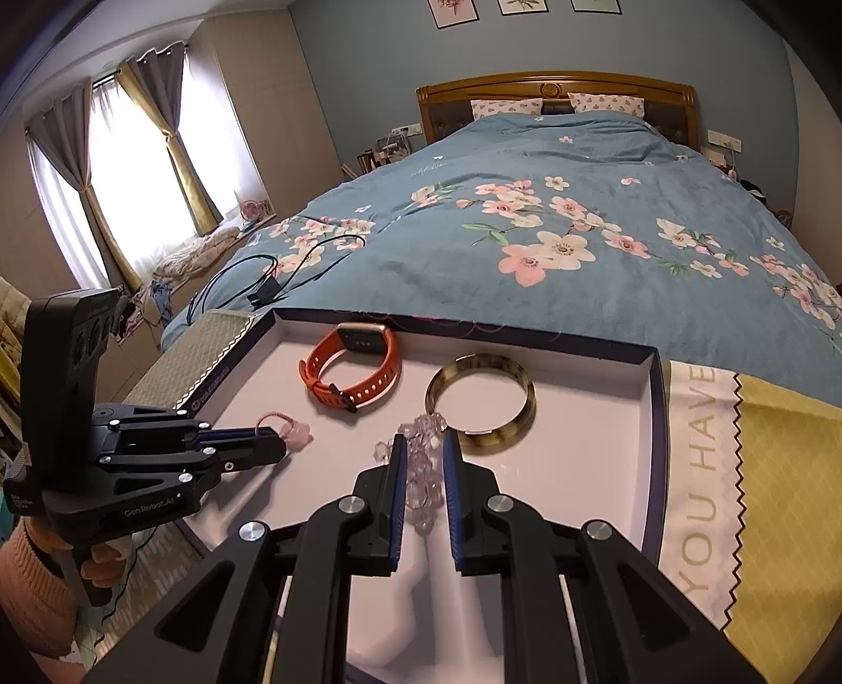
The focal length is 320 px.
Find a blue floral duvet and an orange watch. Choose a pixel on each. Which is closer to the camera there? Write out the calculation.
Blue floral duvet: pixel (583, 224), depth ~ 45.4 cm
Orange watch: pixel (367, 338), depth ~ 22.2 cm
Compare the depths: 22.2 < 45.4
Answer: orange watch
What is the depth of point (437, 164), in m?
0.88
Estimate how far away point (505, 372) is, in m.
0.19
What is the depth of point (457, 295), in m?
0.39
